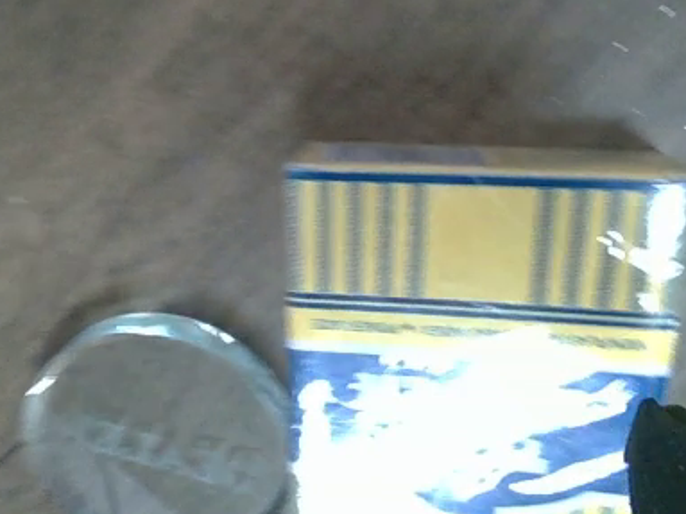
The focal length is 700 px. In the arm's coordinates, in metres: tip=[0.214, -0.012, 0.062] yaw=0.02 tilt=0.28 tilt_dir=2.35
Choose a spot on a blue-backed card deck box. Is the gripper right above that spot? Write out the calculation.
Blue-backed card deck box: at (484, 294)
Spot straight below the gripper: (336, 350)
Offset right in the image ≈ 0.024 m
Offset up in the image ≈ 0.012 m
Image right, in the arm's axes = (cos(yaw), sin(yaw)) = (cos(0.02), sin(0.02)) = (1.000, 0.020)
Image up, in the arm's axes = (-sin(yaw), cos(yaw)) = (-0.020, 1.000)
Move = offset right × image right + offset up × image up = 0.024 × (1.000, 0.020) + 0.012 × (-0.020, 1.000) = (0.024, 0.012) m
New position = tip + move = (0.214, -0.012) + (0.024, 0.012) = (0.238, 0.000) m
Distance to move = √(0.024² + 0.012²) = 0.027 m
Lined up (within 0.02 m)? 0.027 ≥ 0.02, so no
